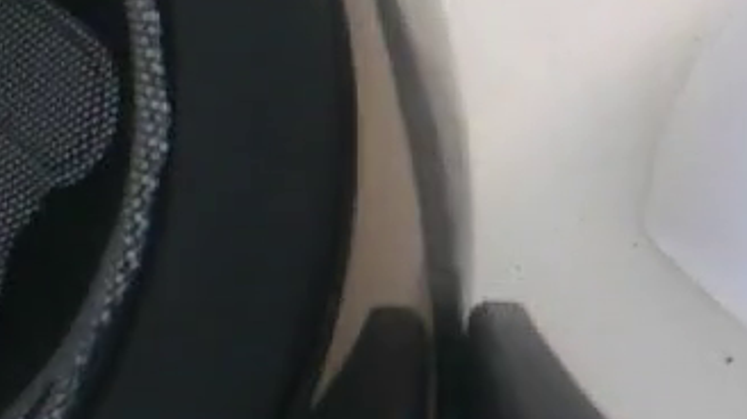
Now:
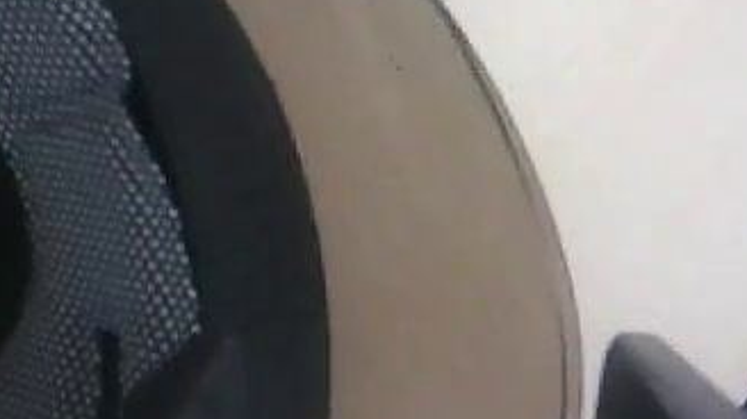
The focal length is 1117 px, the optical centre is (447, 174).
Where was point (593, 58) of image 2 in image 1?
out of view
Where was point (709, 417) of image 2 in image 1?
on the gripper
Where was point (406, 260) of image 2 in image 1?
out of view
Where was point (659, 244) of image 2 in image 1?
out of view
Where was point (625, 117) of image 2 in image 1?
out of view
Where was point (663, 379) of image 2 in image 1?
on the gripper
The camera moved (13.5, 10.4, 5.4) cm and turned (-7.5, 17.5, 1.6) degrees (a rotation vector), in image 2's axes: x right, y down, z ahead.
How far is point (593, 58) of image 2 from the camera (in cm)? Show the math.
Match in image 1: out of view, so can't triangulate
Depth ~ 31.8 cm
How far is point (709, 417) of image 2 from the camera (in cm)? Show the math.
Match in image 1: it moves with the camera, so can't triangulate
Depth ~ 10.1 cm
